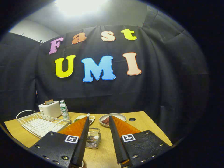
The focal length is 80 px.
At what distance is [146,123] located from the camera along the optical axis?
409 mm

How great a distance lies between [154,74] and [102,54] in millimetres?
621

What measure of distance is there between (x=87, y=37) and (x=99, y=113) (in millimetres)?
1089

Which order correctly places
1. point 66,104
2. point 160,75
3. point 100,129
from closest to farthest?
point 100,129, point 160,75, point 66,104

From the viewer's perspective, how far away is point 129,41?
0.795 metres

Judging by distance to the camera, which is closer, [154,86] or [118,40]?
[154,86]

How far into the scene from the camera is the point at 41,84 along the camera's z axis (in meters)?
0.732

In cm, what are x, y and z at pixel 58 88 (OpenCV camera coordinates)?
(-62.8, 6.1, 74.8)

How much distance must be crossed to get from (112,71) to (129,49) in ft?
1.189

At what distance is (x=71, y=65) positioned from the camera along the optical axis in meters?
0.764

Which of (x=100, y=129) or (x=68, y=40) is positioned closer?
(x=100, y=129)

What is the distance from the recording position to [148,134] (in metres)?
0.061

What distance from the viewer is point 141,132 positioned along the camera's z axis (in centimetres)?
6.9

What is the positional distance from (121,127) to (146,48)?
95.6 centimetres

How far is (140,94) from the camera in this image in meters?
0.770

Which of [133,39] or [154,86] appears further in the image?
[133,39]

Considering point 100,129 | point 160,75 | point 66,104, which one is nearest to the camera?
point 100,129

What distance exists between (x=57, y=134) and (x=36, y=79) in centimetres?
126.9

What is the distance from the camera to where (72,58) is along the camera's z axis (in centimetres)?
76.7

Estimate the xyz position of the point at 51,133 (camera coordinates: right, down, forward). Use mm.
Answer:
(-66, 66, 47)

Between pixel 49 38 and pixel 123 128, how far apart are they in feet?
5.632

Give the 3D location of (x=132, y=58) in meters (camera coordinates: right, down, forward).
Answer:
(0.227, -0.319, 0.780)

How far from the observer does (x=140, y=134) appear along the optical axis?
0.067 m
